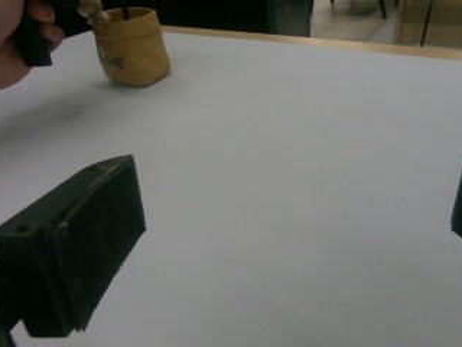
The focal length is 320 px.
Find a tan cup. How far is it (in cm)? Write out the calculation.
Pixel: (134, 60)
Edge pixels: (98, 55), (162, 38)
Size in pixels = sqrt((162 - 98)^2 + (55 - 38)^2) = 66 px
Actual size: about 8.0 cm
Distance = focal length * actual size / size in pixels = 320 * 8.0 / 66 = 38.8 cm
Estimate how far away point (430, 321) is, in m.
0.14
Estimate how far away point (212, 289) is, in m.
0.17
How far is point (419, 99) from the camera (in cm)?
31.4
